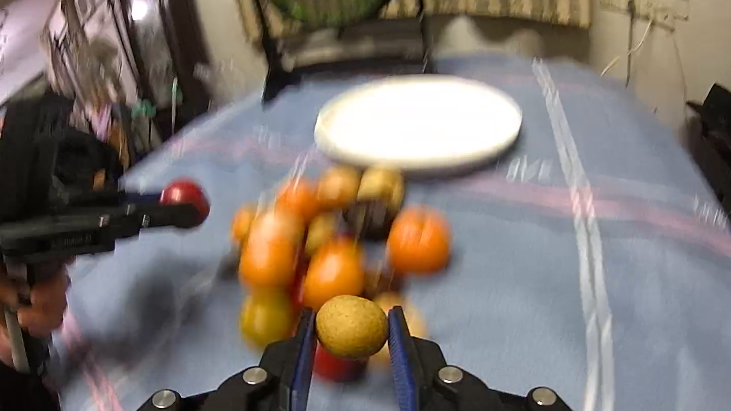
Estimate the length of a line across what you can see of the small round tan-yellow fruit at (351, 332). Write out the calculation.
Physical size ≈ 2.4 cm
Endpoints: (351, 295), (351, 358)
Size in pixels = 358 - 295 = 63 px
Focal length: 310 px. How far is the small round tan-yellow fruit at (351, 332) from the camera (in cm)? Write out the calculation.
Depth = focal length × physical size / size in pixels = 310 × 2.4 / 63 = 11.8 cm
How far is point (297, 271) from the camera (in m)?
0.220
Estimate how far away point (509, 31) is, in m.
0.851
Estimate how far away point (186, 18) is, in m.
1.187
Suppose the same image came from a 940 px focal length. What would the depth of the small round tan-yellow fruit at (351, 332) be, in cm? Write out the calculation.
Depth = focal length × physical size / size in pixels = 940 × 2.4 / 63 = 35.8 cm
